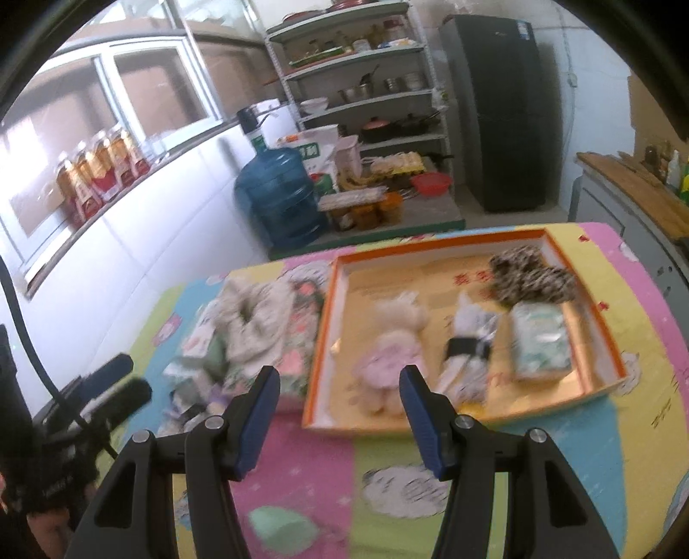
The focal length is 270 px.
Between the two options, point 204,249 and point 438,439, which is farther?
point 204,249

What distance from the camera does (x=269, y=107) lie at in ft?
3.918

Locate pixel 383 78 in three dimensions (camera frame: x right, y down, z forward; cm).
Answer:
(31.5, -167.2, 144.7)

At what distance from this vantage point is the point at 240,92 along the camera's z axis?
4.065ft

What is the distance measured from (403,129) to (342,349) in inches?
72.91

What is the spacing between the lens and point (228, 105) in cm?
113.4

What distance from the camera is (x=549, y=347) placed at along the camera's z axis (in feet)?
0.577

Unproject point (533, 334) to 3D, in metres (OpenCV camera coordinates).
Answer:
(0.172, 0.030, 0.190)

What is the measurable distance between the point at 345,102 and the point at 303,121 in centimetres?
34.9

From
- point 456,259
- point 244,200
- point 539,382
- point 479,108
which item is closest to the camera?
point 539,382

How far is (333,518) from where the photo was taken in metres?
0.166

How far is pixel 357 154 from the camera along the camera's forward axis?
51.29 inches

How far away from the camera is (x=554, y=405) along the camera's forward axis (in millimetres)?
146

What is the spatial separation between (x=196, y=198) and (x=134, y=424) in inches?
26.45

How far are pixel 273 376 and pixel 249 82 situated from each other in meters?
2.105

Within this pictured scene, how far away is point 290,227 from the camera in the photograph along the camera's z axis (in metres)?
1.021

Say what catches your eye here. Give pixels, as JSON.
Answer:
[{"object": "orange-rimmed cardboard tray", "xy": [611, 344]}]

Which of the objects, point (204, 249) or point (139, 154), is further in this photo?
point (204, 249)
